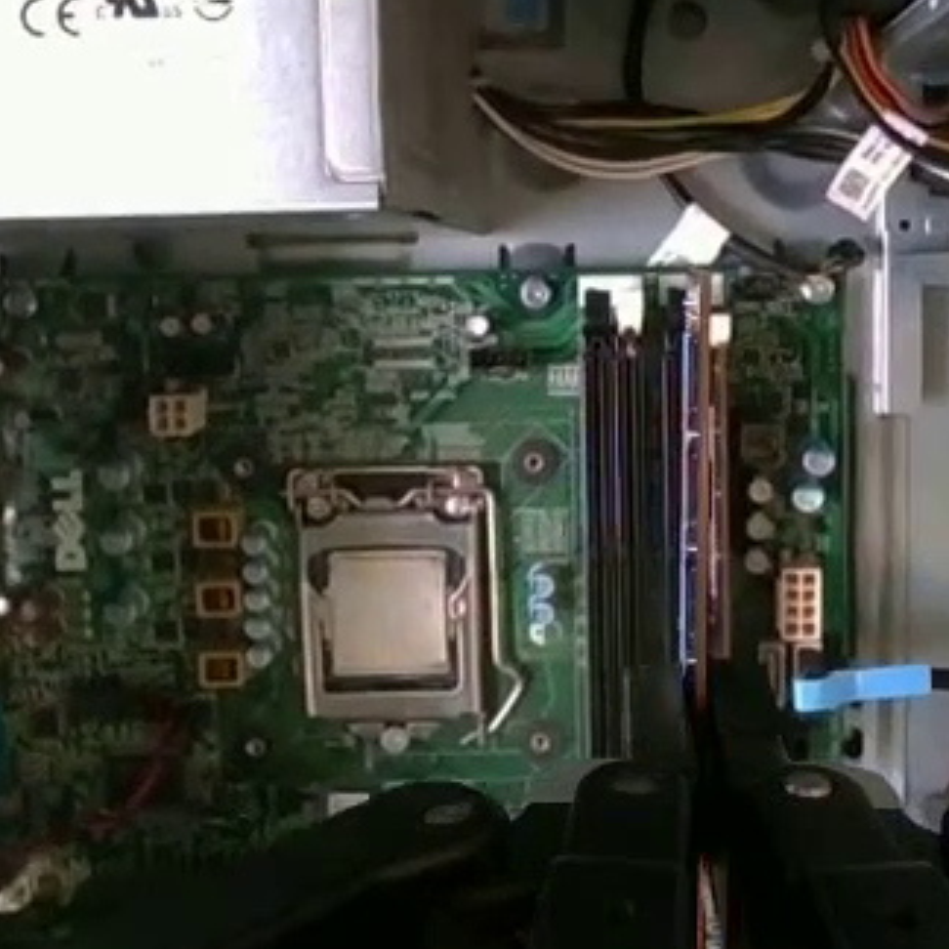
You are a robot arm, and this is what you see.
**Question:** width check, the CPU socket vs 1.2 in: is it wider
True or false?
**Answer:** true

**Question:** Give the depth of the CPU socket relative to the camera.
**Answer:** approx. 11.7 in

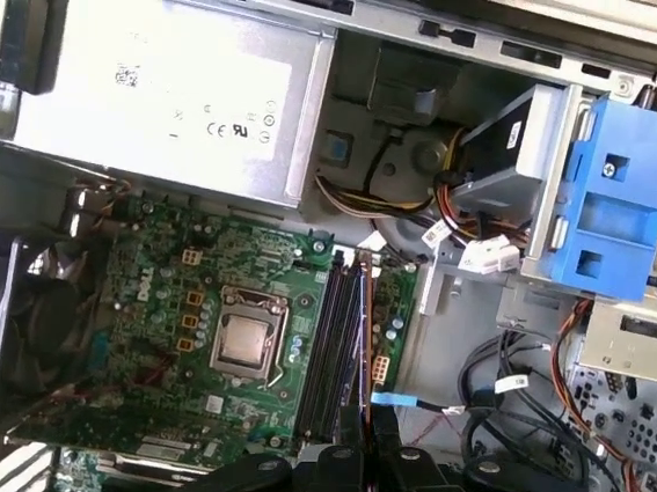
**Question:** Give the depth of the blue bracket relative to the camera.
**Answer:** approx. 7.9 in

